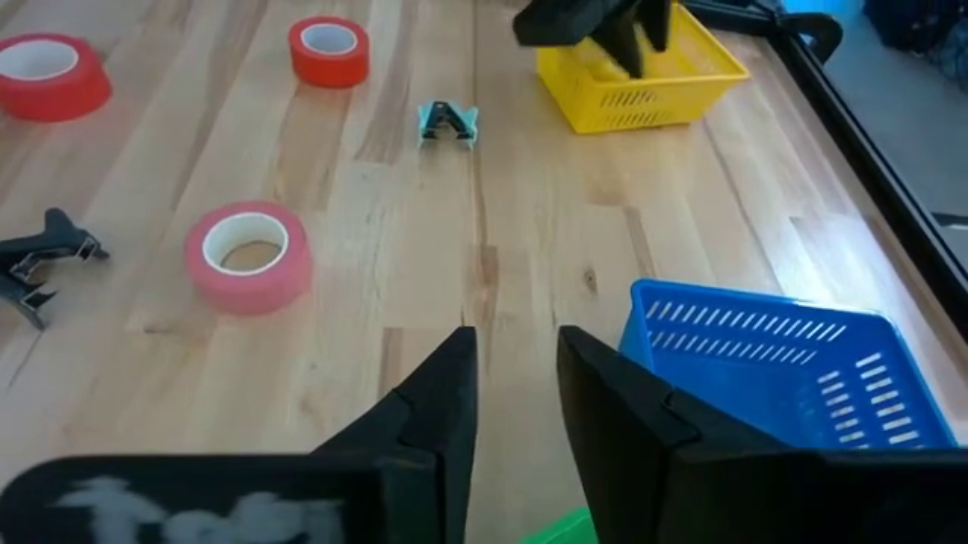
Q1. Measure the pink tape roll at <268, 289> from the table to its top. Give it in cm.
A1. 2.5

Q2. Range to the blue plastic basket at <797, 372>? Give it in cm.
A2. 29.6

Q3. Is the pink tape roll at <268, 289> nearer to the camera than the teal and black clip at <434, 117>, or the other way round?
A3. pink tape roll

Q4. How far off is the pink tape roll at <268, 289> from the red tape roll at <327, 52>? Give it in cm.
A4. 22.1

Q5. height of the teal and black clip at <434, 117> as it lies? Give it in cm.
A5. 1.9

